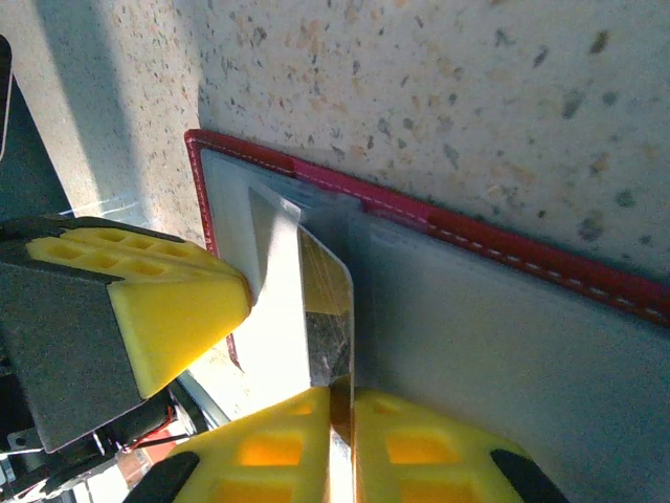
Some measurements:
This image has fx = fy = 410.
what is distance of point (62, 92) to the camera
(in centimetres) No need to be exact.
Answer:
Looks like 30 centimetres.
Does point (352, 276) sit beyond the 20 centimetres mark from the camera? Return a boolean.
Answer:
false
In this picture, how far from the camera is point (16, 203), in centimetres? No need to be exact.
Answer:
Estimated at 57 centimetres.
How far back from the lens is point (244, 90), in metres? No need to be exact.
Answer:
0.11 metres.
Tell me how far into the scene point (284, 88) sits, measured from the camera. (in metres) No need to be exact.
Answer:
About 0.09 metres from the camera.
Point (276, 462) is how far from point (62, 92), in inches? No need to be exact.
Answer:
About 13 inches apart.
